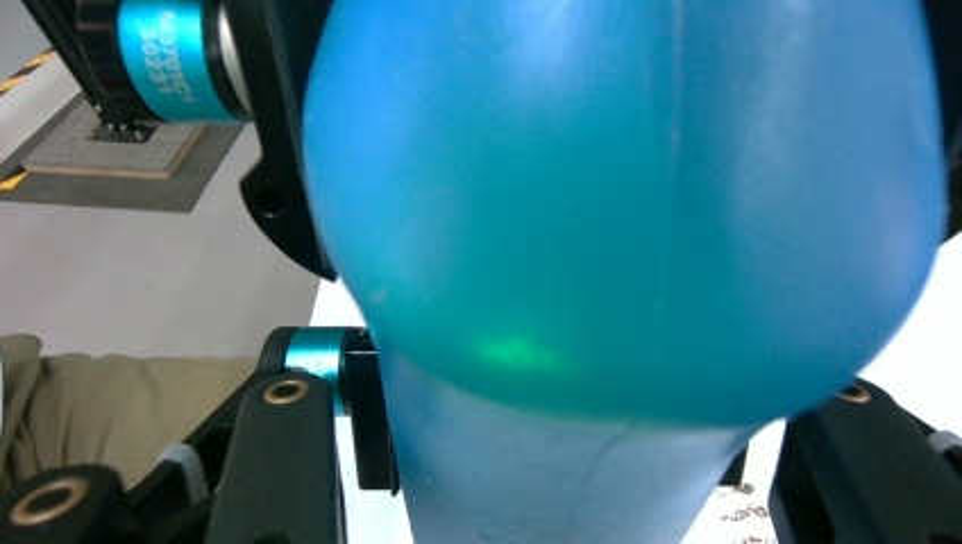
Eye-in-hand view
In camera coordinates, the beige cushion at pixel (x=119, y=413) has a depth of 372mm.
